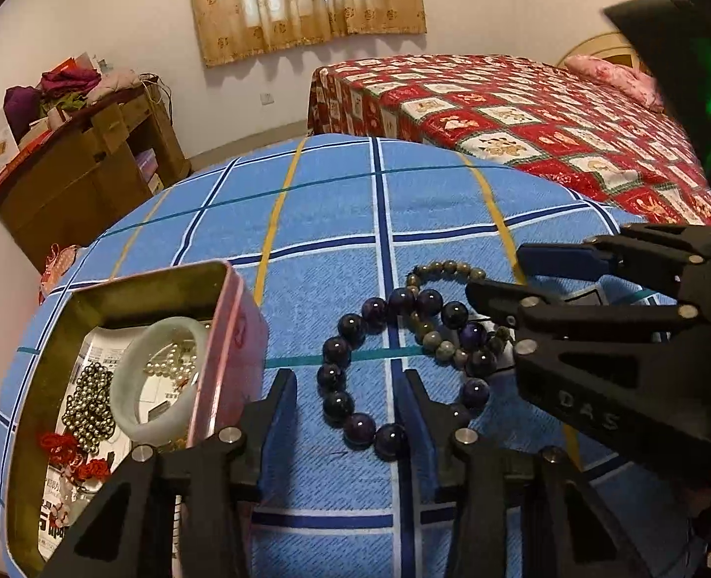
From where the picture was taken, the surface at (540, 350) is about 7.5cm away.
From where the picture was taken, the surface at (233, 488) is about 5.9cm away.
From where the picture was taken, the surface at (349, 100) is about 70.9cm away.
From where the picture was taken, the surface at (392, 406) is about 12.7cm away.
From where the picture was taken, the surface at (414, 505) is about 9.7cm away.
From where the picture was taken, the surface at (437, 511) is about 9.3cm away.
